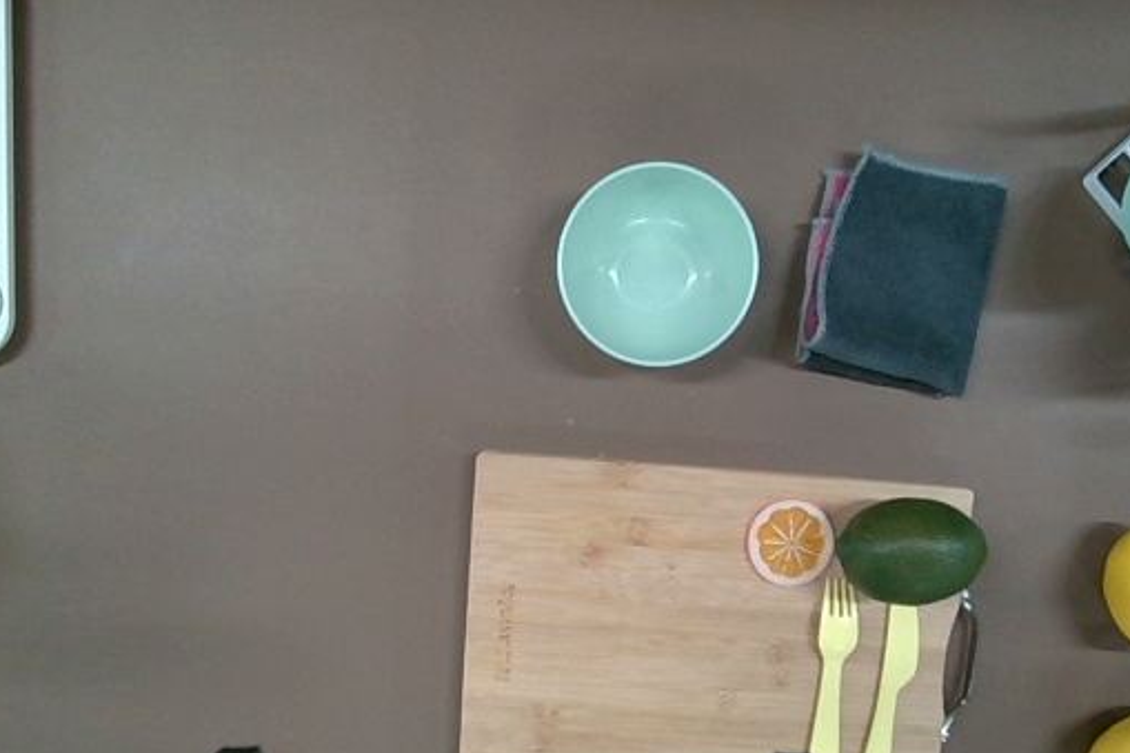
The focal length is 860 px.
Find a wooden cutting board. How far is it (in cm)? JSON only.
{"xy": [638, 674], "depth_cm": 58.5}
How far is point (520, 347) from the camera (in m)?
0.576
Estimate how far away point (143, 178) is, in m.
0.567
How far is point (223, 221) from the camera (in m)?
0.570
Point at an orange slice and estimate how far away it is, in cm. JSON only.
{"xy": [791, 534], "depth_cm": 56.8}
